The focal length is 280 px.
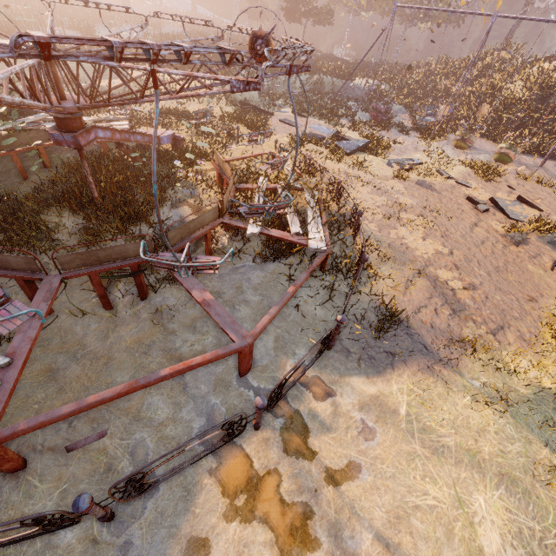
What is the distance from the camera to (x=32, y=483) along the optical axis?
11.4 ft

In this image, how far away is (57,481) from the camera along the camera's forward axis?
139 inches

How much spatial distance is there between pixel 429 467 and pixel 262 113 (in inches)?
750

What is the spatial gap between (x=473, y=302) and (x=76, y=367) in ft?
27.7

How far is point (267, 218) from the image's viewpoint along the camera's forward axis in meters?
5.86

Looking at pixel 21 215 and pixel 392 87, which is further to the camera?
pixel 392 87

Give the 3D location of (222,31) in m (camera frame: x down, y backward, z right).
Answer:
(-7.23, -8.16, -1.62)

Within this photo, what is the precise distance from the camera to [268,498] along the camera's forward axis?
3.64m

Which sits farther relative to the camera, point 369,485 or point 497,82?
point 497,82

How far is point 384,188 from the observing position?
10.9 meters

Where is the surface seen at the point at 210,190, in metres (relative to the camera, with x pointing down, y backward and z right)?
(-2.80, -8.91, -2.16)

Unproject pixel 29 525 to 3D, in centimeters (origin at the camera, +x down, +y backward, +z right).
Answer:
(240, -271, -242)

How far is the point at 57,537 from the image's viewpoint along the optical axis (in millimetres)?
3162

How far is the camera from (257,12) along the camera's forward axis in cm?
5116

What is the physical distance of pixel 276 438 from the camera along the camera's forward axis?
4164mm

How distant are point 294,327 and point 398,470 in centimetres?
281

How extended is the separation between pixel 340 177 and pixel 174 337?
8834 millimetres

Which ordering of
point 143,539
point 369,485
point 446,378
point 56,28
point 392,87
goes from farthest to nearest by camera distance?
point 56,28, point 392,87, point 446,378, point 369,485, point 143,539

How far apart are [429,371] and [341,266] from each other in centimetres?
278

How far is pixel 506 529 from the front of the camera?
3557mm

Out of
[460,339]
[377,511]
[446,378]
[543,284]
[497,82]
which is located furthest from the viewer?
[497,82]

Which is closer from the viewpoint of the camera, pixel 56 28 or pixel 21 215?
pixel 21 215

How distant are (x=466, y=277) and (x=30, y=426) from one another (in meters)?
8.84
